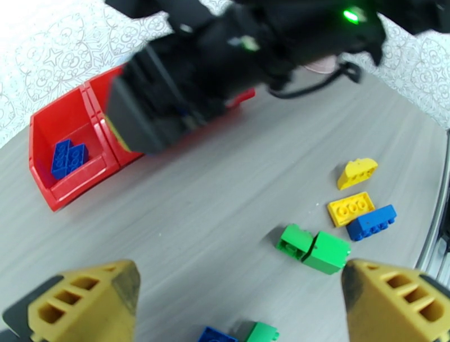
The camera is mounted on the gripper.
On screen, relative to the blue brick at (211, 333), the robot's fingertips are higher.
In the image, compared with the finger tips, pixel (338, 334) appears lower.
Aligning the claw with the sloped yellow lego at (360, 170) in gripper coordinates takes 6.6 in right and 2.1 in down.
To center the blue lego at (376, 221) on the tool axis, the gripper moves 6.5 in right and 3.4 in down.
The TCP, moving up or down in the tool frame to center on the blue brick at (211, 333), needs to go 5.3 in down.
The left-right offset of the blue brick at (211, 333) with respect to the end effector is 1.0 in left.
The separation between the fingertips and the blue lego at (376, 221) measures 8.8 in.
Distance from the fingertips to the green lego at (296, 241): 6.0 in.
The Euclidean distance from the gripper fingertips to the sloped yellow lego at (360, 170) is 10.2 in.
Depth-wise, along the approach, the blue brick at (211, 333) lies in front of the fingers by 0.9 in.
